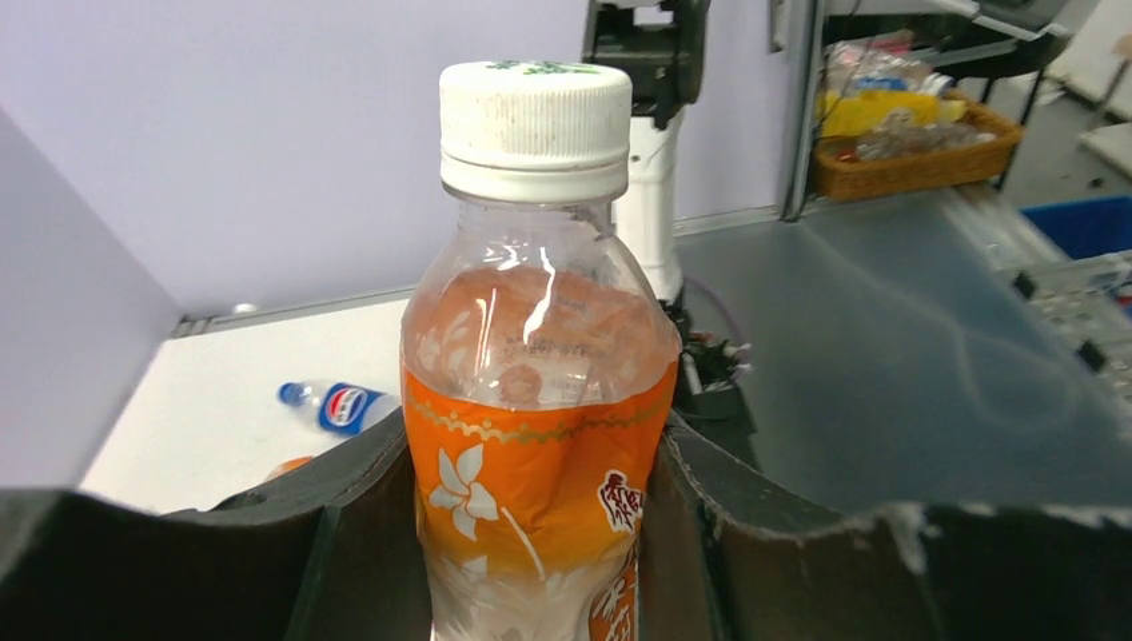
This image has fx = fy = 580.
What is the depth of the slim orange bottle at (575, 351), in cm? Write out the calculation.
Physical size ≈ 4.6 cm
Edges: (402, 351), (677, 351)
Size in pixels = 677 − 402 = 275 px
Distance = focal length × physical size ÷ size in pixels = 580 × 4.6 ÷ 275 = 9.7 cm
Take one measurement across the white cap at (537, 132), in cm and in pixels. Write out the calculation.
Physical size ≈ 2.8 cm
Edges: (442, 130), (628, 135)
Size in pixels = √((628 − 442)² + (135 − 130)²) = 186 px
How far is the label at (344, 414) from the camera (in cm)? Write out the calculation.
Physical size ≈ 6.0 cm
Edges: (337, 431), (356, 386)
Size in pixels = √((356 − 337)² + (431 − 386)²) = 49 px
Distance = focal length × physical size ÷ size in pixels = 580 × 6.0 ÷ 49 = 71.0 cm
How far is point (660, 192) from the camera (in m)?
0.521
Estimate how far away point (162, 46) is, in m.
0.708
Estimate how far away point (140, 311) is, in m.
0.922
